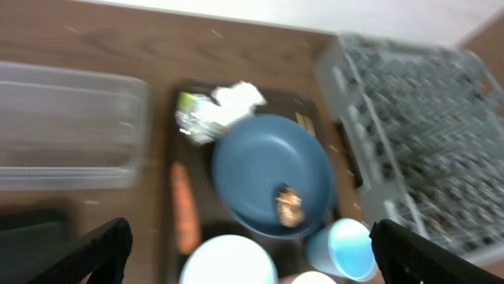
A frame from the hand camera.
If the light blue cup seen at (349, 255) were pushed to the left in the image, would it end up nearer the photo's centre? Yes
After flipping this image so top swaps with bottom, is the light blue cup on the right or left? Right
